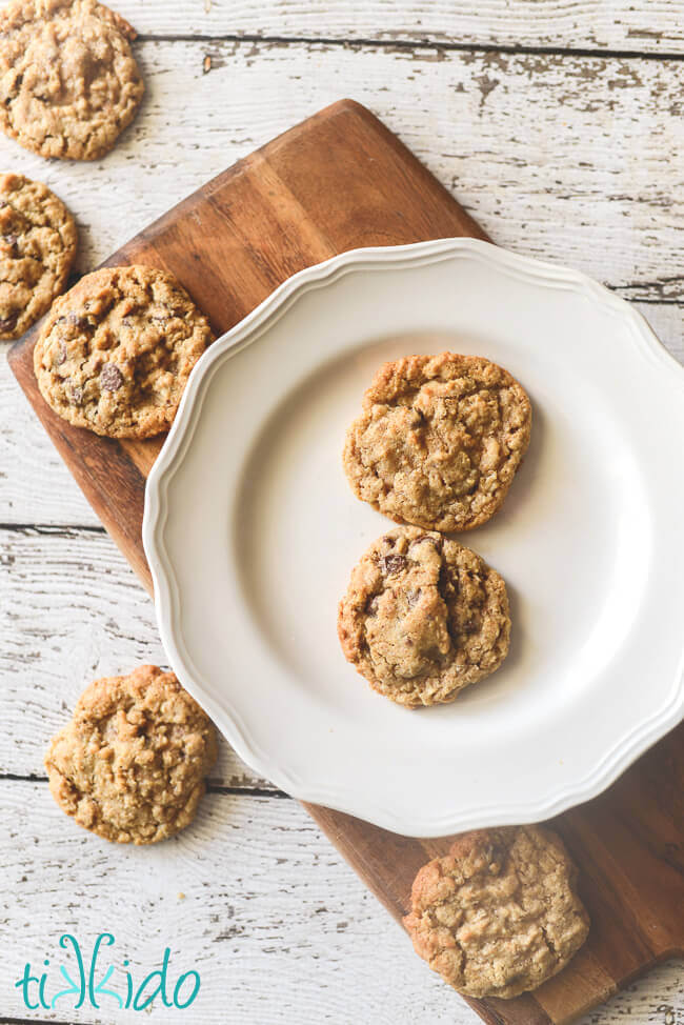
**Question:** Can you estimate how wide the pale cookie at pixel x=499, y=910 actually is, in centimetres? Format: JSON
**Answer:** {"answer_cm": 7.5}

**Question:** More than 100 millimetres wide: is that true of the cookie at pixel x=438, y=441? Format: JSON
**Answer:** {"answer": false}

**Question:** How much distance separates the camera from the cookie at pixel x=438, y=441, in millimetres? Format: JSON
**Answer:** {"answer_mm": 485}

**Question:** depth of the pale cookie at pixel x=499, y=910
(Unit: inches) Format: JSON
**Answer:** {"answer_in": 19.5}

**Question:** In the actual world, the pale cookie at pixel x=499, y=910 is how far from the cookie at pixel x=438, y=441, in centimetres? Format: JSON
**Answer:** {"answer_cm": 19.9}

